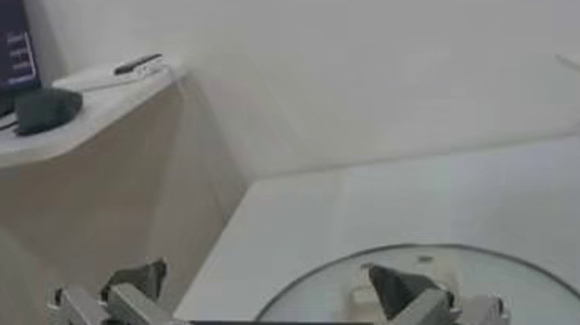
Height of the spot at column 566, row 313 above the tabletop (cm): 0.0
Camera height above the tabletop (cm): 31.8
